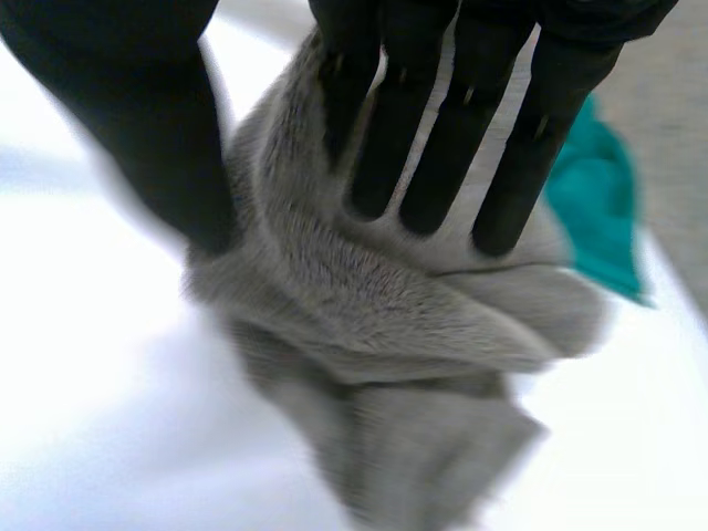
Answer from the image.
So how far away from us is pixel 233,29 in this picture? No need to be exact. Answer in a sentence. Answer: The range from the camera to pixel 233,29 is 15 inches.
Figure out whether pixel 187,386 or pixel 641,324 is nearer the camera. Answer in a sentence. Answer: In the comparison between pixel 641,324 and pixel 187,386, the closer to the camera is pixel 187,386.
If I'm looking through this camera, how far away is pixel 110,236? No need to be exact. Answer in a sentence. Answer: Pixel 110,236 sits 9 inches from the camera.
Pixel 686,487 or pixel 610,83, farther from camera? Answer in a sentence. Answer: Ranking pixel 686,487 and pixel 610,83 by depth, the farther comes out as pixel 610,83.
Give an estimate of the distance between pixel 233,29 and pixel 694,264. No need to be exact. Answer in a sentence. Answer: The distance from pixel 233,29 to pixel 694,264 is 26 inches.
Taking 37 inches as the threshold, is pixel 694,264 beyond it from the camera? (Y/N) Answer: N
